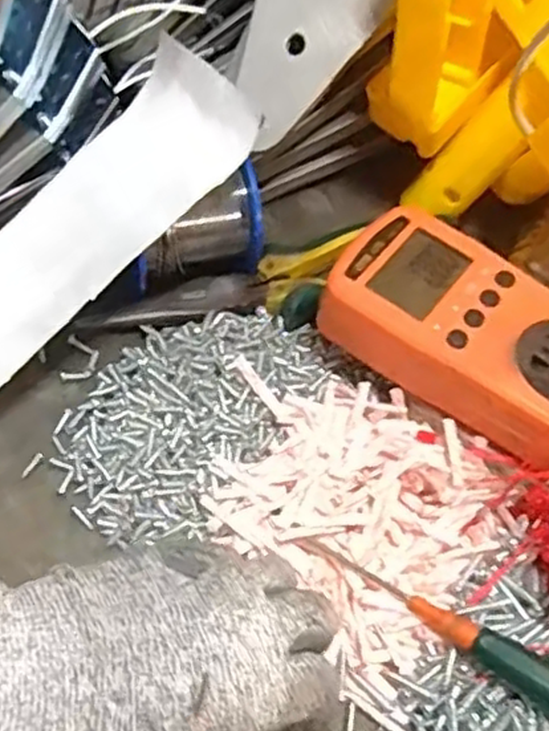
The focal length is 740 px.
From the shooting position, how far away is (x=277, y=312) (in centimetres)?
37.3

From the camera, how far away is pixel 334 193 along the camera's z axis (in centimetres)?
44.4

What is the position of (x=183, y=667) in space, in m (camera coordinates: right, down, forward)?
(-0.027, 0.089, 0.208)

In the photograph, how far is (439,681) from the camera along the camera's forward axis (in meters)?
0.285

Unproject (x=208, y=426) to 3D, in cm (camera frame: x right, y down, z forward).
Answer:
(-3.0, 2.8, 32.8)

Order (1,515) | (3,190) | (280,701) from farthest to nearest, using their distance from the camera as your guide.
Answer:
(3,190)
(1,515)
(280,701)

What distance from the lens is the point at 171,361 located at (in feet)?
1.137

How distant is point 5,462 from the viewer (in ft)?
1.052

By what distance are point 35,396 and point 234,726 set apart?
19.1 centimetres

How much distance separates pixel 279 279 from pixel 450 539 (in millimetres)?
149

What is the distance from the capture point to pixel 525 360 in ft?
1.016

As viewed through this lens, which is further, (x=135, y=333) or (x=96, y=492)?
(x=135, y=333)

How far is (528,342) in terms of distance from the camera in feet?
1.031

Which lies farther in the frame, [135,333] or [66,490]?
[135,333]

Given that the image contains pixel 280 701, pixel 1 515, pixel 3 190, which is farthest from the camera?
pixel 3 190

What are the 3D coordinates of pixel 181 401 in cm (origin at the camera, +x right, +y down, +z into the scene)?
(-4.3, 1.7, 33.4)

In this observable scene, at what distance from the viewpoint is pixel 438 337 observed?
0.308m

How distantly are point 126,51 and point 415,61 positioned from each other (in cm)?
14.4

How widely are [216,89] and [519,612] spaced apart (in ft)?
0.810

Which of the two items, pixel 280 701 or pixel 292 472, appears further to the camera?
pixel 292 472

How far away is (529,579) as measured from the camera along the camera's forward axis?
11.88 inches

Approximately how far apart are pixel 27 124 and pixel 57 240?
52mm

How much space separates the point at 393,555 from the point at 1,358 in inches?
7.31
